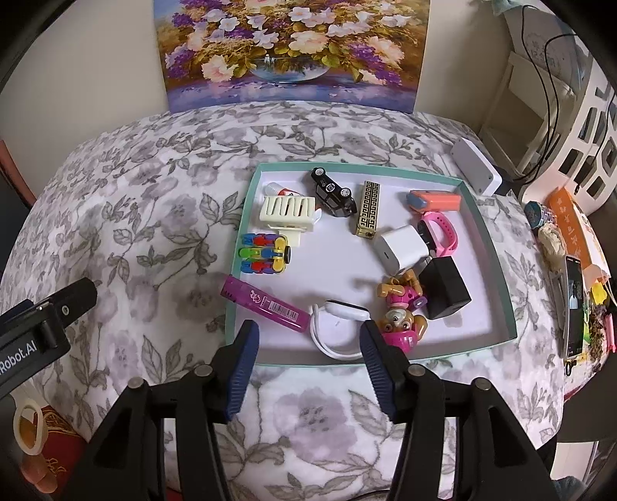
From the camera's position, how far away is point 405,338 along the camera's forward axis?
0.169 metres

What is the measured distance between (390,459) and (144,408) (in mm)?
203

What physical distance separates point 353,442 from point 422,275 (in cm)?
17.2

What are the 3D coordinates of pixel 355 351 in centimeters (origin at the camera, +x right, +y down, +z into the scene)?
(4.2, 7.6, 19.7)

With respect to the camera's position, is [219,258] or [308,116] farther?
[308,116]

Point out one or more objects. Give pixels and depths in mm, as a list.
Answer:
- shallow teal-rimmed white tray (479, 257): 242 mm

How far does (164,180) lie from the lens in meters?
0.306

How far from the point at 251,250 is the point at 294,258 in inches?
1.97

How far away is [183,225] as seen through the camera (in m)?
0.264

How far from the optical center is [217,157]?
320 millimetres

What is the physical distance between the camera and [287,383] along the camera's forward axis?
18.6cm

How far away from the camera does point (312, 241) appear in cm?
25.0

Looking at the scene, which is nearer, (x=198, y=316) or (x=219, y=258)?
(x=198, y=316)

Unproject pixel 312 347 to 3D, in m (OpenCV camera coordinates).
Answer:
(0.004, 0.073, 0.200)

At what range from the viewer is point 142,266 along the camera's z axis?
23.7 cm

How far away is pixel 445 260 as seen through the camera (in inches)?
7.83

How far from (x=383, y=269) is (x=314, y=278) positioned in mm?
72

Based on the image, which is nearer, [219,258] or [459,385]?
[459,385]
